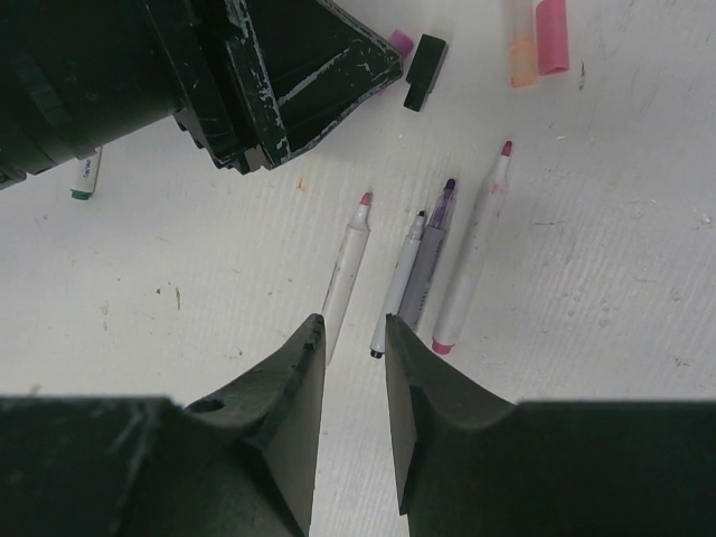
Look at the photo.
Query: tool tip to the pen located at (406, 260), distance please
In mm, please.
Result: Approximately 89 millimeters.
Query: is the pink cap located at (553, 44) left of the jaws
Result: No.
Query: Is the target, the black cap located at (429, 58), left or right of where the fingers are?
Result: Right.
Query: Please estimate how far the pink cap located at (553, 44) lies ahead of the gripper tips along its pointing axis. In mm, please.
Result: Approximately 116 millimeters.
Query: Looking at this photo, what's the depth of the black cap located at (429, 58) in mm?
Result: Approximately 205 millimeters.
